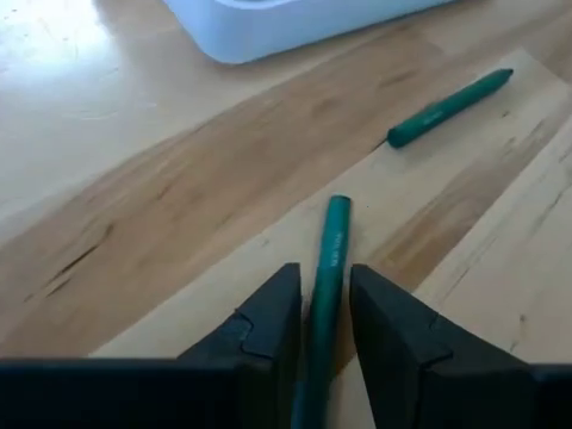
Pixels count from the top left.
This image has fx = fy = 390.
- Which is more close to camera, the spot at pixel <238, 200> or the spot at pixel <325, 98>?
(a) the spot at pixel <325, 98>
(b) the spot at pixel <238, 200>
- b
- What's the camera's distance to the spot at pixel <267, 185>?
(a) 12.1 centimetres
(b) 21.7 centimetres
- a
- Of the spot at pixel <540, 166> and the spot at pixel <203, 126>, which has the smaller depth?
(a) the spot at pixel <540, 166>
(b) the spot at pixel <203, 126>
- b
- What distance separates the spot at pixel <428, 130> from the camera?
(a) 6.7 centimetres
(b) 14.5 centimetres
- b
